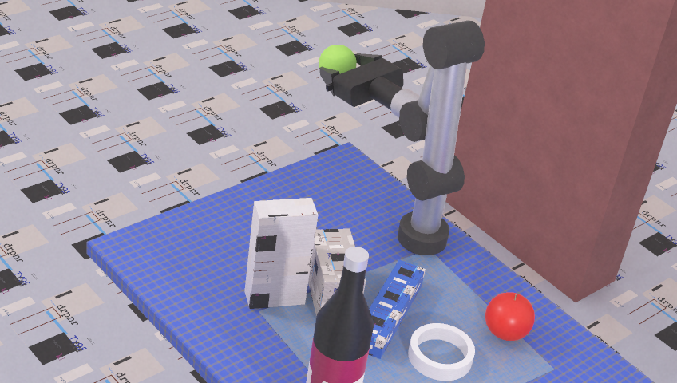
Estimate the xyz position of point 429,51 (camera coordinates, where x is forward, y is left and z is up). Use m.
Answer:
(1.848, -0.137, 0.211)

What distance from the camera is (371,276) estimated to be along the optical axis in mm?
1965

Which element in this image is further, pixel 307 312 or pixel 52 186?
pixel 52 186

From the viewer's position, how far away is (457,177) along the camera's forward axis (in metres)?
1.956

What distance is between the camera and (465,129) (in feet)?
11.205

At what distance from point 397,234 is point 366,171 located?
17.8 cm

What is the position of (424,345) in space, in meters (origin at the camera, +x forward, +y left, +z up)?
(1.854, -0.130, -0.233)

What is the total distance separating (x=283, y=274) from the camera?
1841 millimetres

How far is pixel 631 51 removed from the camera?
2880 mm

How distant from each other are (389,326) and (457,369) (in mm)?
118

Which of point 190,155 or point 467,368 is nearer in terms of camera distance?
point 467,368

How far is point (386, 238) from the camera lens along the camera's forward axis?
205.0 cm

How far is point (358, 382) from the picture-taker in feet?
5.372

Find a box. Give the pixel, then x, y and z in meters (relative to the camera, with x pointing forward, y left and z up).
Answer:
[393,304], at (1.863, -0.084, -0.172)

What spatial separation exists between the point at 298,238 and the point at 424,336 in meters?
0.245

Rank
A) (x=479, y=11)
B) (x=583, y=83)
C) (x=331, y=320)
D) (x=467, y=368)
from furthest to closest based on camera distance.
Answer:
(x=479, y=11) → (x=583, y=83) → (x=467, y=368) → (x=331, y=320)

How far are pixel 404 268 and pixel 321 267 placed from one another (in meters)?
0.162

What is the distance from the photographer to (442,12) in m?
4.496
